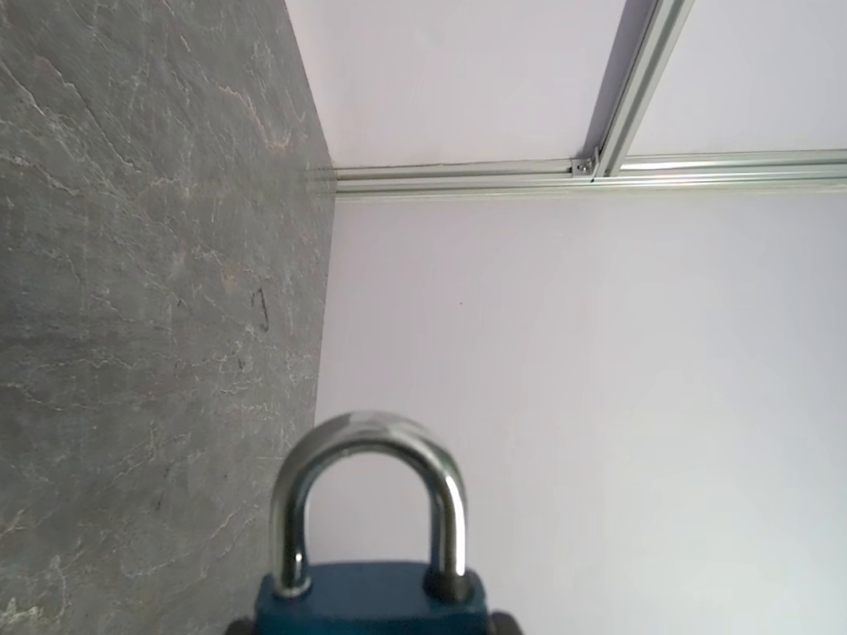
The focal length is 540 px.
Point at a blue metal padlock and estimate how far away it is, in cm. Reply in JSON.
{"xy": [373, 633], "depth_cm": 8.0}
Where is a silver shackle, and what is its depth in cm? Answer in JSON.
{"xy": [351, 434], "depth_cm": 8.1}
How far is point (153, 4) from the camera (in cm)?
30.4
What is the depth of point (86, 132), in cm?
25.0
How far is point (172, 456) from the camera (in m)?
0.332
